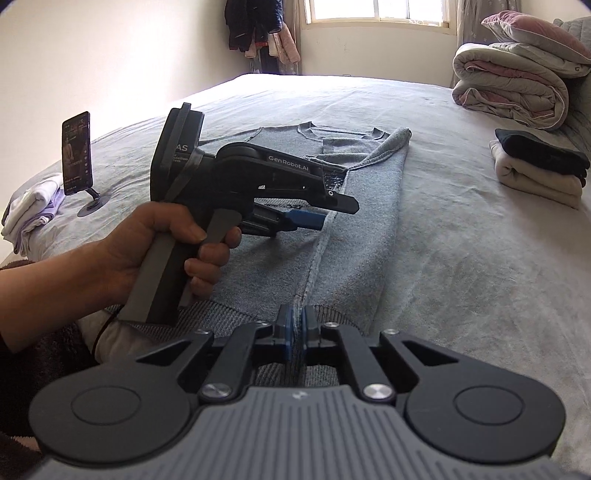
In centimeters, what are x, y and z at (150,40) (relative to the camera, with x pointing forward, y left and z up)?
(136.8, 107.3, 149.0)

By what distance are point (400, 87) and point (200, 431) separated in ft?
4.550

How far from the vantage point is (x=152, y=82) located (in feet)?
5.123

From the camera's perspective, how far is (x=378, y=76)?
2.059 meters

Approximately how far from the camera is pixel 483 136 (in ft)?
1.745

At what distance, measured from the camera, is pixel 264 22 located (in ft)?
5.901

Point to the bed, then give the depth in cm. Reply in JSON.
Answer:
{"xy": [461, 258], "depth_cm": 24.2}

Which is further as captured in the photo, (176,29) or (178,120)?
(176,29)

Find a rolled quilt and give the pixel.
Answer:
[513, 88]

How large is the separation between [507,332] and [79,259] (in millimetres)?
349

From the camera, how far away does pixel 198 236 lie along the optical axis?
0.181m

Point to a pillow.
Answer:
[535, 33]

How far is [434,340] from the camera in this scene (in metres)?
0.183

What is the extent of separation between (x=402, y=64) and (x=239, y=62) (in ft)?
5.063

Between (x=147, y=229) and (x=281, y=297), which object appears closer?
(x=147, y=229)

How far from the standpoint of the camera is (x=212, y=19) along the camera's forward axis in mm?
1754

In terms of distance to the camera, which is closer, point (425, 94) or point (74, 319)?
point (74, 319)

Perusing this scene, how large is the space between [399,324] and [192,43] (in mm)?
2503

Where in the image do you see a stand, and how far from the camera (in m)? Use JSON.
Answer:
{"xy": [94, 204], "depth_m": 0.428}

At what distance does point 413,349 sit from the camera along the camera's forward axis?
0.077 m

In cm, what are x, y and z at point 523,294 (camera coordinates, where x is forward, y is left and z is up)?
(19.6, -21.9, -4.8)
